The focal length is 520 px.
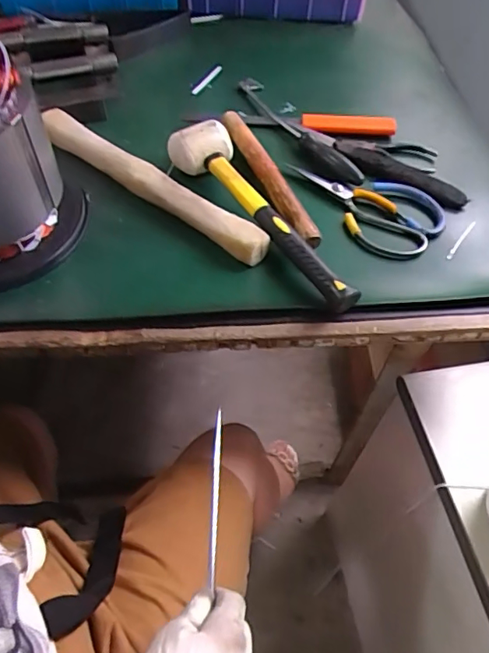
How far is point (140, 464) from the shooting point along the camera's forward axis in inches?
50.04

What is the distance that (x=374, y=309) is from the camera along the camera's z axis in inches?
20.13

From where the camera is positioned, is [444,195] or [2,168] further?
[444,195]

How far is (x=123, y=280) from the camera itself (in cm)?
52.8

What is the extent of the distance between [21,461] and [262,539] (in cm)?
63.0

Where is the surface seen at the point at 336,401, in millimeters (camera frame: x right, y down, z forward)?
(242, 197, 1363)

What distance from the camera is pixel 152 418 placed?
4.403 ft

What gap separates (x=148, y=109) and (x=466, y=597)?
0.744m

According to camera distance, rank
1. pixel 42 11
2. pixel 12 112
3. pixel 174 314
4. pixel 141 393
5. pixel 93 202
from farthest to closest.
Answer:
1. pixel 141 393
2. pixel 42 11
3. pixel 93 202
4. pixel 174 314
5. pixel 12 112

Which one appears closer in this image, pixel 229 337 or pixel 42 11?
pixel 229 337

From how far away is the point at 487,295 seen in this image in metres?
0.518

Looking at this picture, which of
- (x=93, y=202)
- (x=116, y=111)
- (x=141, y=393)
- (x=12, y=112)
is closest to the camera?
(x=12, y=112)

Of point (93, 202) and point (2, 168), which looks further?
point (93, 202)

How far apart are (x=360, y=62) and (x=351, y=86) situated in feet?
0.127

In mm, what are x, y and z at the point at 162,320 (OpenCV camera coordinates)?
(-78, -6, 492)

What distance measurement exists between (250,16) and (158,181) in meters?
0.491

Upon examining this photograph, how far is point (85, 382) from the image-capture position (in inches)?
52.97

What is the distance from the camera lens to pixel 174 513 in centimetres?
58.0

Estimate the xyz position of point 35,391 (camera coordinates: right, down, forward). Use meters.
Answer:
(-0.519, 0.161, 1.290)

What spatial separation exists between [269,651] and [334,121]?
0.981 meters

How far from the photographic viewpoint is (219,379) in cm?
140.7

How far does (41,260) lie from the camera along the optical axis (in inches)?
20.58

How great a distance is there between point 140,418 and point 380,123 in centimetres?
93.7
